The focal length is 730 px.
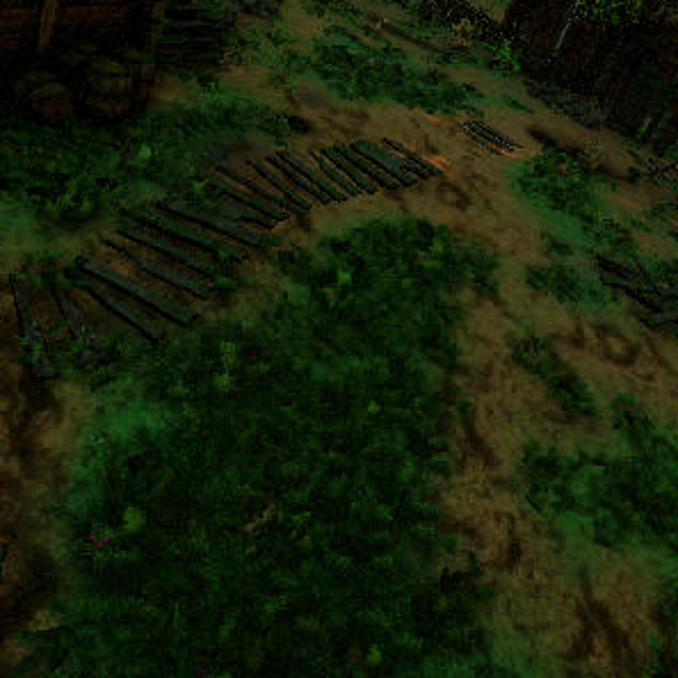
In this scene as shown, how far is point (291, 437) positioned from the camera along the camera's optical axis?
8.21 meters

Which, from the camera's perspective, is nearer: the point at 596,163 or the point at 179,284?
the point at 179,284

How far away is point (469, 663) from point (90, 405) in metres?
4.23

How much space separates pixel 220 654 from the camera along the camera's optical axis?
6.43 m

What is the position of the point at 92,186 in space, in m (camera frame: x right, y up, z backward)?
(-3.25, 2.12, -10.22)

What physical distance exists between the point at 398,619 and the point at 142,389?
3.30 m

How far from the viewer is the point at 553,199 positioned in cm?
1445

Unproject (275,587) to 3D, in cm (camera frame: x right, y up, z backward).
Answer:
(-49, -209, -713)

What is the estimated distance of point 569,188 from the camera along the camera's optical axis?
1492 centimetres

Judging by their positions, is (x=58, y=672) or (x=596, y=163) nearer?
(x=58, y=672)

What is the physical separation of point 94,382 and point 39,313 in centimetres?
114

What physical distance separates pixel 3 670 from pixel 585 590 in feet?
17.4

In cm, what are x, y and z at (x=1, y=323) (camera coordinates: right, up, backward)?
(-329, 25, -801)

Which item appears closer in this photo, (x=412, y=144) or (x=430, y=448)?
(x=430, y=448)

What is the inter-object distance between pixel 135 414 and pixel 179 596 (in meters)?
1.78

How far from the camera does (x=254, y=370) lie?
27.2ft

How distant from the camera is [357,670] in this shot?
22.1ft

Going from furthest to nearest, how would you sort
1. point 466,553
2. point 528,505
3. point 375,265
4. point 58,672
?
point 375,265
point 528,505
point 466,553
point 58,672

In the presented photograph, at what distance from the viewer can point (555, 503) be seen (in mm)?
8702

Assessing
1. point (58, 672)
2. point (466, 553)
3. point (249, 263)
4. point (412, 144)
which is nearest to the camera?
point (58, 672)

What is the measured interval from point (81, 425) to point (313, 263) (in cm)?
395

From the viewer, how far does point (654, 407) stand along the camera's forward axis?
1054 cm

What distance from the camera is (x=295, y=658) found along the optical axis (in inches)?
269
